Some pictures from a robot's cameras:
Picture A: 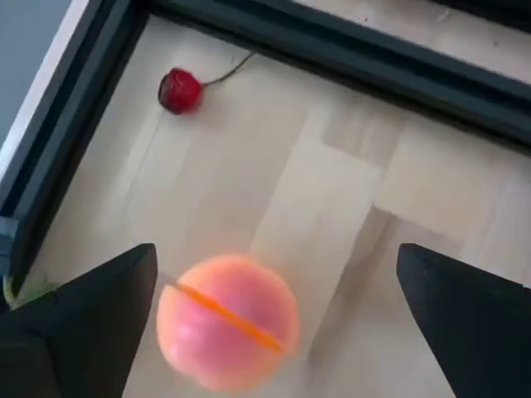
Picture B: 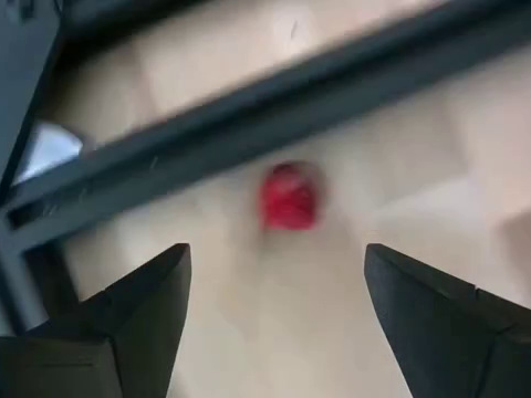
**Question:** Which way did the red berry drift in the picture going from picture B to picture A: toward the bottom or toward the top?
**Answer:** Toward the top.

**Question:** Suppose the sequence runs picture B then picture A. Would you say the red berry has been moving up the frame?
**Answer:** Yes.

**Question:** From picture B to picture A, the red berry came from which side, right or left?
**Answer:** Right.

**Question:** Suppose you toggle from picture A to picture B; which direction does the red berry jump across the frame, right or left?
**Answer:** Right.

